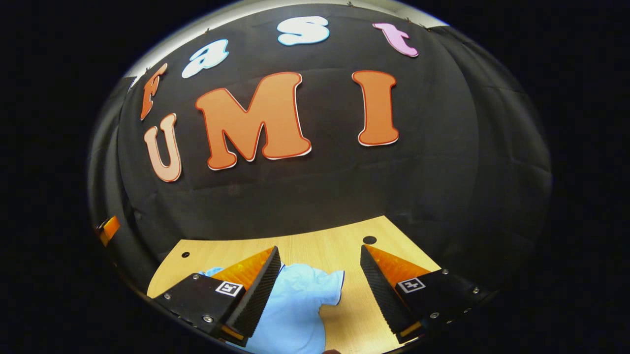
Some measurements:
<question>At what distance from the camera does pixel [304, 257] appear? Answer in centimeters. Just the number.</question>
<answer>48.0</answer>
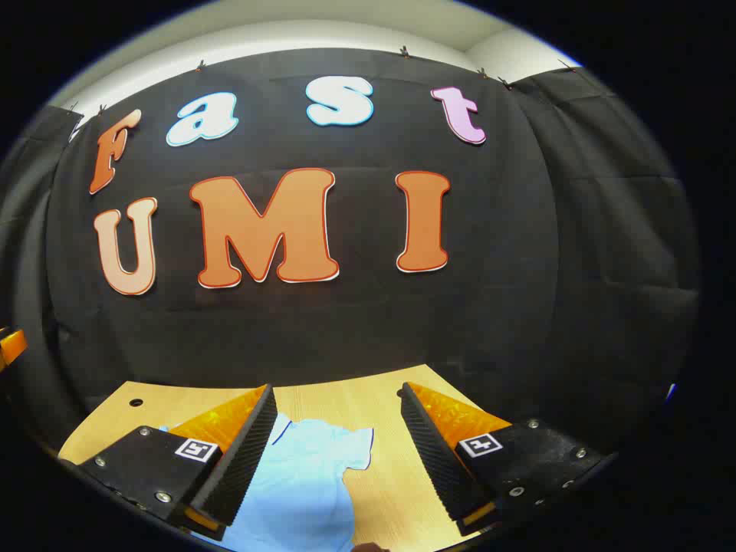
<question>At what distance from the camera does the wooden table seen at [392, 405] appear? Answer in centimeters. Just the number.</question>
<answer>53.9</answer>
